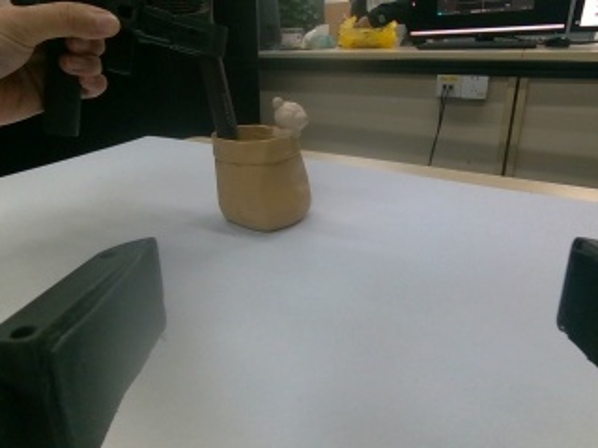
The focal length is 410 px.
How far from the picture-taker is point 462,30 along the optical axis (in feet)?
5.390

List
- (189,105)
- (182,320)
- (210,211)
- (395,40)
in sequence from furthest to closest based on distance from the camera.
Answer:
(395,40) → (189,105) → (210,211) → (182,320)

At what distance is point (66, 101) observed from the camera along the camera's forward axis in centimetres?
31.2

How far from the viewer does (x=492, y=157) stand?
1416 millimetres

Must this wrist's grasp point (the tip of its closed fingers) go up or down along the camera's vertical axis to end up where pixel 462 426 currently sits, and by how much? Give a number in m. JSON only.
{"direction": "down", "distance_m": 0.081}

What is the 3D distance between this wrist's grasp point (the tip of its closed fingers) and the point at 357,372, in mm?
113

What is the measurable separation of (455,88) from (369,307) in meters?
1.324

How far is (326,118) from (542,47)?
821 mm

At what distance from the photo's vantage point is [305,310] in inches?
9.82

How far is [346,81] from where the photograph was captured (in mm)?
1578

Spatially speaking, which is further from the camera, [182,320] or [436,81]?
[436,81]

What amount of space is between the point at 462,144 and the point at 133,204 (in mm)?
1308

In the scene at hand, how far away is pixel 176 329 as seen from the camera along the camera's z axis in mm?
243

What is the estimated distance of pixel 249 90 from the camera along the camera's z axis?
58.39 inches

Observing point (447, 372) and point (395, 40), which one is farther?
point (395, 40)

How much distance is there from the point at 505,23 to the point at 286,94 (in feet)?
2.993

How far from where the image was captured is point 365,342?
221 mm

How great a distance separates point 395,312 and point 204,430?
0.123 meters

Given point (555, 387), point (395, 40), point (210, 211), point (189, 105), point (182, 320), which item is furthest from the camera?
point (395, 40)

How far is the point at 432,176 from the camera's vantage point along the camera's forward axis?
1.691ft

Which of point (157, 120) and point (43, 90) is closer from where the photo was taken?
point (43, 90)

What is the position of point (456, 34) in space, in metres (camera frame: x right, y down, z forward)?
(0.664, -0.797, 1.658)

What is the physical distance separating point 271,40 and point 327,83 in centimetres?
57.9

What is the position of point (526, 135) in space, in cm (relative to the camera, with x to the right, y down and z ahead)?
(78.1, -30.5, 134.4)

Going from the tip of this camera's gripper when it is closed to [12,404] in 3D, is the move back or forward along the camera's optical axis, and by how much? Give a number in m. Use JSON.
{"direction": "back", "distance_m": 0.056}

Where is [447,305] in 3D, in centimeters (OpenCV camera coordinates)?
(9.1, 5.0, 24.4)

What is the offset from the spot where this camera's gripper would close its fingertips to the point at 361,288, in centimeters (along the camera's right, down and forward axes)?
(2.6, 3.6, 15.5)
